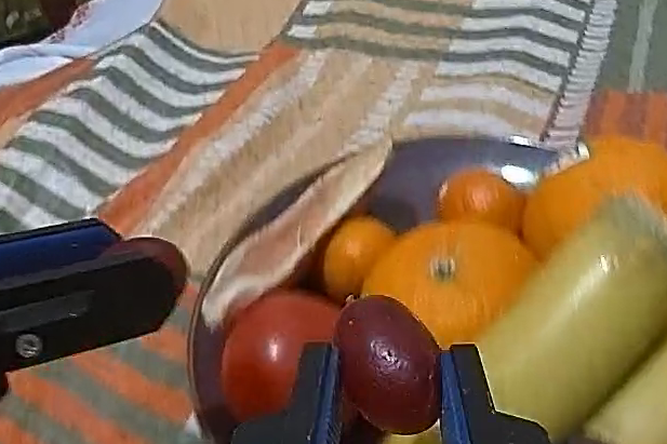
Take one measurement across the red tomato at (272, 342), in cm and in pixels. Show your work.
Real span ≈ 4.6 cm
Edges: (228, 410), (306, 291)
Span in the image = √((306 − 228)² + (410 − 291)²) = 142 px
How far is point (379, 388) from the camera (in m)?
0.12
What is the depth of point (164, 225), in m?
0.31
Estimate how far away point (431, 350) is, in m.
0.12
